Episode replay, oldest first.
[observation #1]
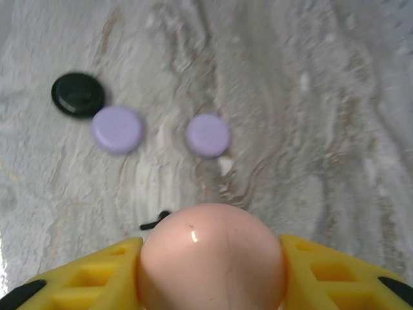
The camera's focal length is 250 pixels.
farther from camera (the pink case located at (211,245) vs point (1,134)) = Point (1,134)
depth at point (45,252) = 8.6 inches
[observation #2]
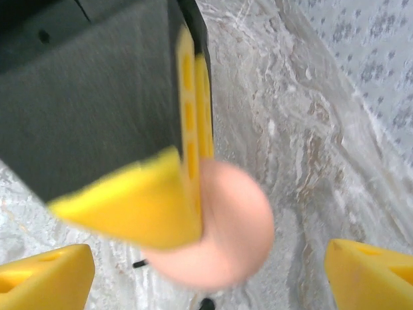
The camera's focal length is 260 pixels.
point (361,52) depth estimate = 21.6 inches
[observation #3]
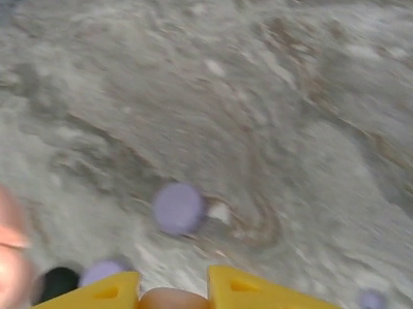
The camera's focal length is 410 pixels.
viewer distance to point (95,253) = 15.5 inches
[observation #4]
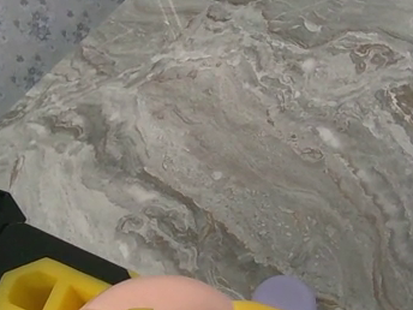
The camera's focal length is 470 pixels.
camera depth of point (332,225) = 15.7 inches
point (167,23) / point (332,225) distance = 16.1 inches
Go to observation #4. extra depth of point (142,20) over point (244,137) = 8.4 inches
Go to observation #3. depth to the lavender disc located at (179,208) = 14.5 inches
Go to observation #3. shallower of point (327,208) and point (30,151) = Point (327,208)
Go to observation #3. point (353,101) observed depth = 15.6 inches
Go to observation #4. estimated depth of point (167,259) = 16.7 inches
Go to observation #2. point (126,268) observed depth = 11.1 inches
